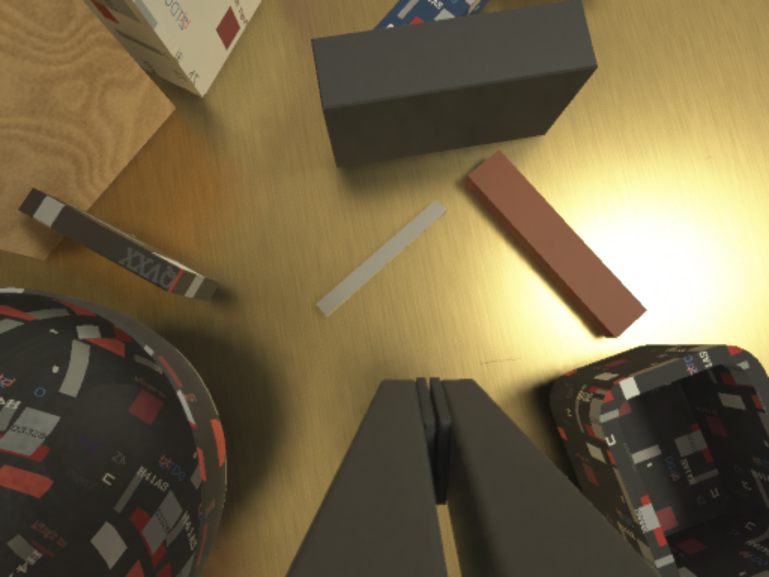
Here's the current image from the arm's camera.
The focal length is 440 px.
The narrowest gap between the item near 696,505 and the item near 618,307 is 0.9cm.
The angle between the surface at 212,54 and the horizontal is 90 degrees.
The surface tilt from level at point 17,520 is 40 degrees.
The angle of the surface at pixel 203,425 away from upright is 1 degree.
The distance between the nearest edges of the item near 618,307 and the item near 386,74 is 0.8cm.
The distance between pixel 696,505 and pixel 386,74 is 25.3cm.
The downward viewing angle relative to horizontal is 83 degrees.
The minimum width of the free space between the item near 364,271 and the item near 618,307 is 2.0cm.
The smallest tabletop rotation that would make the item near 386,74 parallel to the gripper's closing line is 9 degrees.
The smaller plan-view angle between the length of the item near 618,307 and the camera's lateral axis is 49 degrees.
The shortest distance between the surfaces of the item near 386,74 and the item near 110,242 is 8.9cm.
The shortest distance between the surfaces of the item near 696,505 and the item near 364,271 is 10.5cm.
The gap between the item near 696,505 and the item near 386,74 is 12.6cm.
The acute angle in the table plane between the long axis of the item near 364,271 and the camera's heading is 45 degrees.
